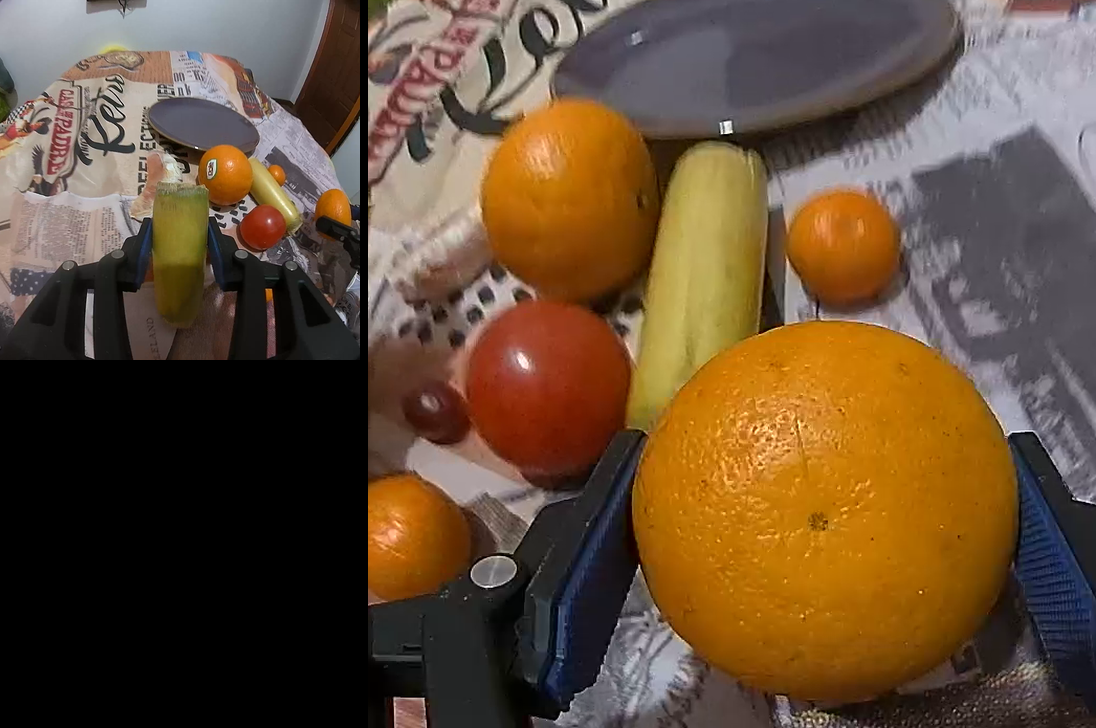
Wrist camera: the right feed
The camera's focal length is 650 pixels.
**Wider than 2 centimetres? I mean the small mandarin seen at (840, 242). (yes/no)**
yes

